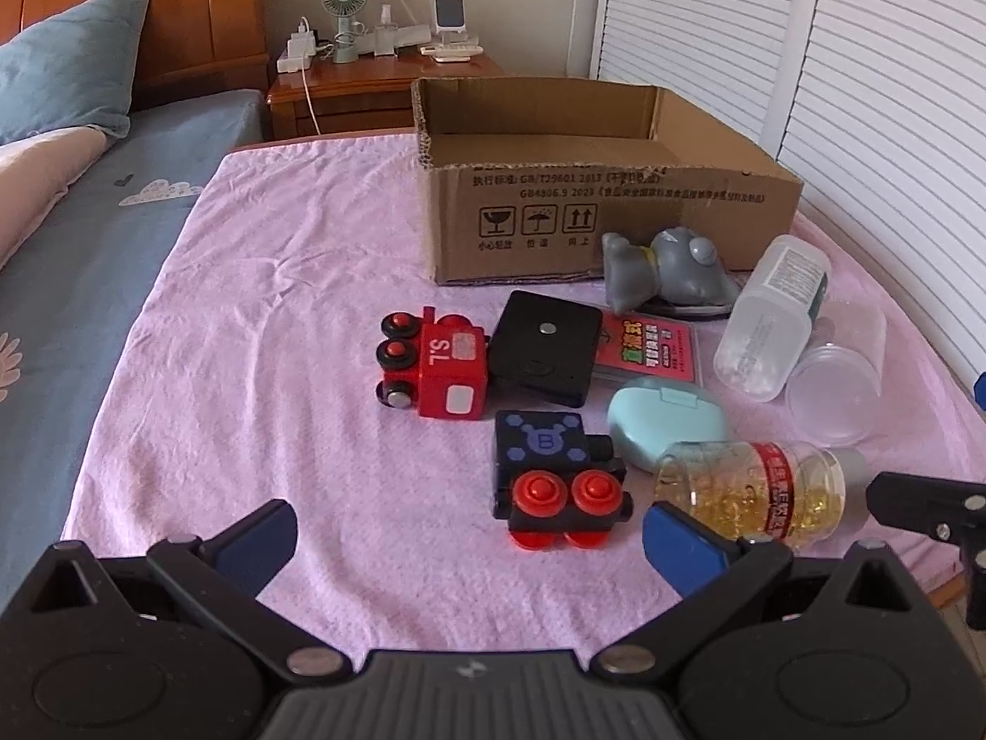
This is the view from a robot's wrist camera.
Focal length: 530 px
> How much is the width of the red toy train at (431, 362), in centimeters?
about 4.9 cm
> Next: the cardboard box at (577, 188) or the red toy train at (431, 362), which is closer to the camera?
the red toy train
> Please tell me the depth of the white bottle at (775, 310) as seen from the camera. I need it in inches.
about 8.7 in
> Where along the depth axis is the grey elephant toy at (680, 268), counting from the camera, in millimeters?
about 261 mm
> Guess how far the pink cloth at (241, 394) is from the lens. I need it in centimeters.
about 25.1 cm
